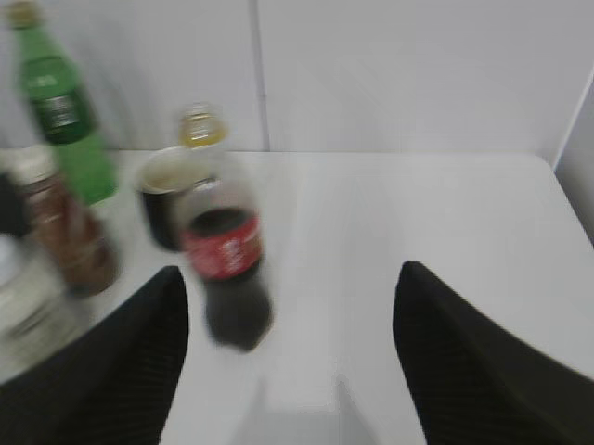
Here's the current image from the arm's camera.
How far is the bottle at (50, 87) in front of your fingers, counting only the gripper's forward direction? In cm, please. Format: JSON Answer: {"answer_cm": 36.0}
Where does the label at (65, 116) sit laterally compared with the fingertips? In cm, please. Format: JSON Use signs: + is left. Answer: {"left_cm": 22.5}
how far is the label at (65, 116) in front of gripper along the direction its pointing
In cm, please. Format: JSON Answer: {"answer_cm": 36.7}
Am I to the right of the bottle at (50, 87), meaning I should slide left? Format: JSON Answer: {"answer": true}
